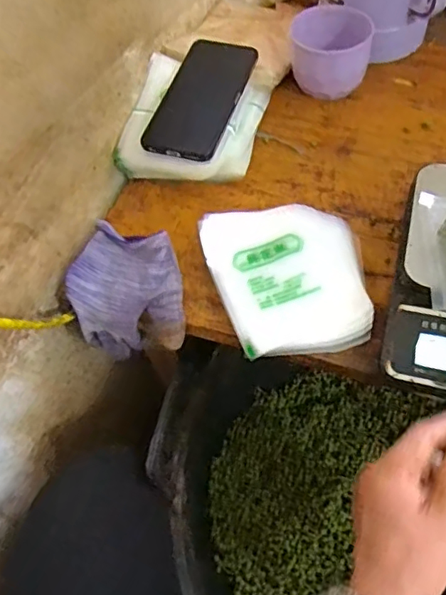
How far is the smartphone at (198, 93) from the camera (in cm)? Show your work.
Edges: (226, 43), (171, 156)
Actual span across the line of sight ≈ 13.4 cm
Span in the image = √((226 - 171)² + (156 - 43)²) = 126 px
Focal length ≈ 570 px
Distance from the camera = focal length × actual span / span in the image = 570 × 13.4 / 126 = 60.6 cm
